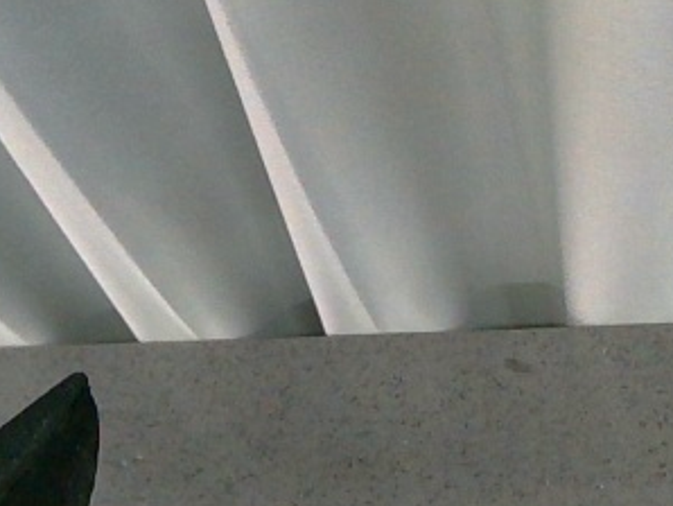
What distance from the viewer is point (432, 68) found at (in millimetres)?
422

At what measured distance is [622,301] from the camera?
0.487m

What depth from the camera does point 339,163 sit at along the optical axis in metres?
0.430

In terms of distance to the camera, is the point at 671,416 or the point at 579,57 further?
the point at 671,416

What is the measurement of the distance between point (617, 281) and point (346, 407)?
16.6 cm

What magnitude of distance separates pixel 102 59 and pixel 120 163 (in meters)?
0.059

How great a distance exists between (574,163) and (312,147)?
125 millimetres

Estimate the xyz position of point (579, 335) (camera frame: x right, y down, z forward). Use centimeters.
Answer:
(13.8, 4.7, 50.7)

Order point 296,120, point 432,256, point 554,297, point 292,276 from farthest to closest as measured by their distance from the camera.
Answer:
point 292,276, point 554,297, point 432,256, point 296,120

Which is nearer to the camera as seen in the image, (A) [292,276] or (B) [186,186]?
(B) [186,186]

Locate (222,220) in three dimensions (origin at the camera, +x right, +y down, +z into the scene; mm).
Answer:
(-66, -19, 529)

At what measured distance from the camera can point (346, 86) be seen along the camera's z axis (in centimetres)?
40.2

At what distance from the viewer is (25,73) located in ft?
1.361

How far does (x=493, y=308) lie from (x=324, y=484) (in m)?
0.146

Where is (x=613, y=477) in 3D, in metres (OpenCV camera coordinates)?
(0.136, 0.110, 0.441)

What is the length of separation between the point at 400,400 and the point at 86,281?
0.243 m

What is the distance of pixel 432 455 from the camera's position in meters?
0.479

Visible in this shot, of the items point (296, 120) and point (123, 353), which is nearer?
point (296, 120)

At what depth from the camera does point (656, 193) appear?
413 millimetres

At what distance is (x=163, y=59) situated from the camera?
17.78 inches

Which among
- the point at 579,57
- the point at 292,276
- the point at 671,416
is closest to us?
the point at 579,57

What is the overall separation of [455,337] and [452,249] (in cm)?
6.0

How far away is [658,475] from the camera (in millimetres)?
436
